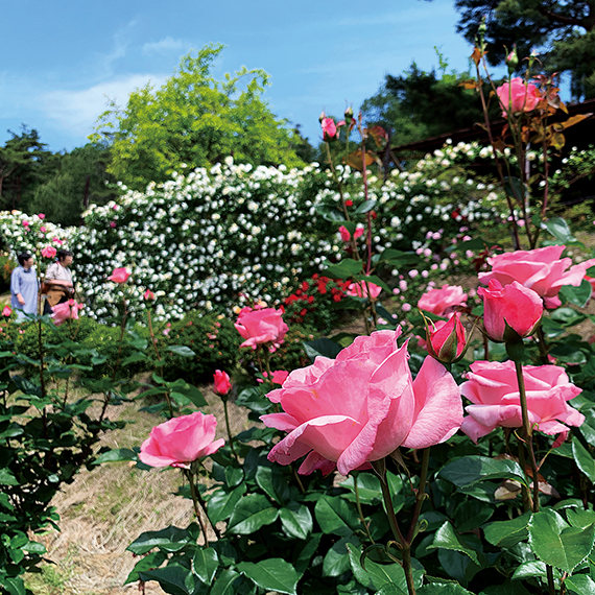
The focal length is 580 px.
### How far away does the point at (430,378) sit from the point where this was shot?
Approximately 351 mm

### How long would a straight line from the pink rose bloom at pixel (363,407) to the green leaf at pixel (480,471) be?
Approximately 164 mm

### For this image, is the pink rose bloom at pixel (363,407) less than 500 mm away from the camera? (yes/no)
Yes

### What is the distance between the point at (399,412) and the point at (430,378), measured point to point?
Approximately 39 mm

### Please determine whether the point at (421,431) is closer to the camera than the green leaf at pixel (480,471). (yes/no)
Yes

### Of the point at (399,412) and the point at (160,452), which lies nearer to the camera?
The point at (399,412)

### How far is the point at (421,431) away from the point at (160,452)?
Approximately 360 mm

